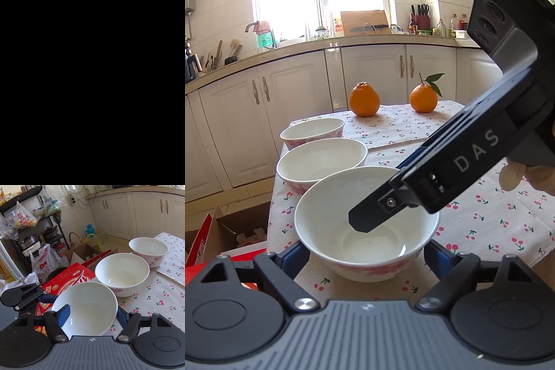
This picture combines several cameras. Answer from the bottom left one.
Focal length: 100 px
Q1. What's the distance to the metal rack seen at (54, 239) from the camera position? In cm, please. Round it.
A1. The depth is 124 cm.

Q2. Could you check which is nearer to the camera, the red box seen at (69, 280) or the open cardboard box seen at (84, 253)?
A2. That would be the red box.

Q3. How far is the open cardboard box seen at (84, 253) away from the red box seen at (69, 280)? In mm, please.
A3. roughly 572 mm

